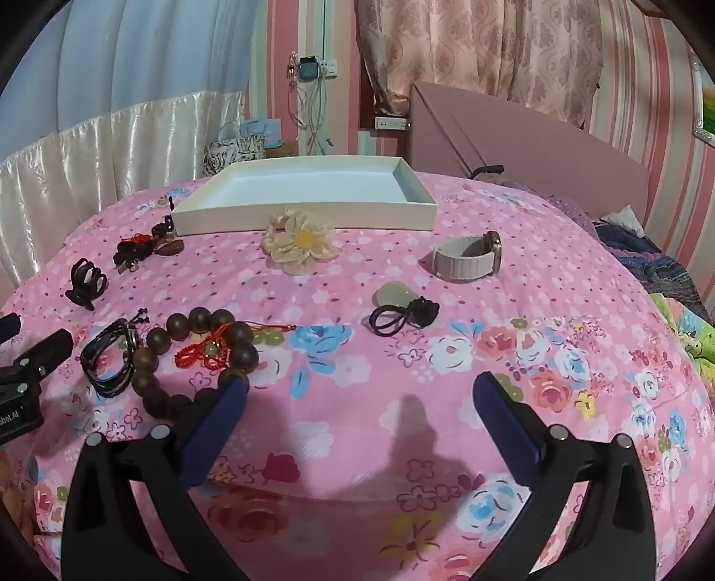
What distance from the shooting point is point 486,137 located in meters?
1.056

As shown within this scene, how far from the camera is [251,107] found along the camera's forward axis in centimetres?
104.4

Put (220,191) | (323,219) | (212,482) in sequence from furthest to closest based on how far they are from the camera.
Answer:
(220,191) → (323,219) → (212,482)

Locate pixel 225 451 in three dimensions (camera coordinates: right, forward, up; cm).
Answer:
(-7.0, 11.4, -8.2)

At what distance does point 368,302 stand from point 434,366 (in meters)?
0.074

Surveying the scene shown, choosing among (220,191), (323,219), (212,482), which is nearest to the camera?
(212,482)

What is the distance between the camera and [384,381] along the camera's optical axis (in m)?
0.159

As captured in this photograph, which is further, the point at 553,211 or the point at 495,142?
the point at 495,142

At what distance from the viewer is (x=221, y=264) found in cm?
25.2

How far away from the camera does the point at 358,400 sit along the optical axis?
0.487 ft

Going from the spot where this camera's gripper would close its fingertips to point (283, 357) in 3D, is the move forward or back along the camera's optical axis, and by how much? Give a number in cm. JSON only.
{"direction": "forward", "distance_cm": 4.1}

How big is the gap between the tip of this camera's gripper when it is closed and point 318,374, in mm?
43

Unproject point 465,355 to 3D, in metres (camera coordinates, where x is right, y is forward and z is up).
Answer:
(0.073, 0.174, -0.042)

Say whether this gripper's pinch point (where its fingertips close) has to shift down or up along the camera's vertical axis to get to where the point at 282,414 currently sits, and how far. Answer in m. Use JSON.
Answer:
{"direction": "down", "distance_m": 0.030}

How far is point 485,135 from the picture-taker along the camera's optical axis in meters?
1.050

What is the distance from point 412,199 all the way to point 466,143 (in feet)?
3.263

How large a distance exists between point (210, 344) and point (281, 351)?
5.0 cm

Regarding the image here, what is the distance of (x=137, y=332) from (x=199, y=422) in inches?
6.62

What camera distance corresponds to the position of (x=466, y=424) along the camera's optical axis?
135 millimetres

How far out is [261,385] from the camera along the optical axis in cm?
15.3

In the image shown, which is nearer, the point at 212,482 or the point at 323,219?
the point at 212,482

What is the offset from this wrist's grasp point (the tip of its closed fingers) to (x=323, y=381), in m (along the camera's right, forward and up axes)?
(-0.022, 0.029, -0.016)

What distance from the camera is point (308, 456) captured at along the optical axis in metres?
0.119

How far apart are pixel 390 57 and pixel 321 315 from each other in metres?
1.303

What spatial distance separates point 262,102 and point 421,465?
57.19 inches

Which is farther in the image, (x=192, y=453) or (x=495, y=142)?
(x=495, y=142)

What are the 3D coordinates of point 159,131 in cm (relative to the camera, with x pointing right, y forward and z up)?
(-56.9, 53.1, 46.5)
